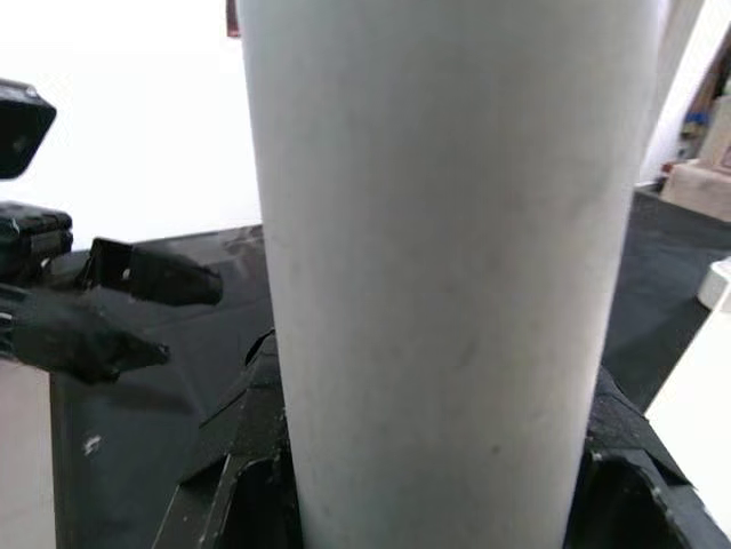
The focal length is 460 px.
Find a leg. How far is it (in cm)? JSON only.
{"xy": [444, 275], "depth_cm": 4.4}
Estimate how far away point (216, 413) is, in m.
0.071
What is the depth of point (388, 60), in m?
0.038
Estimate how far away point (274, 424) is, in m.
0.065
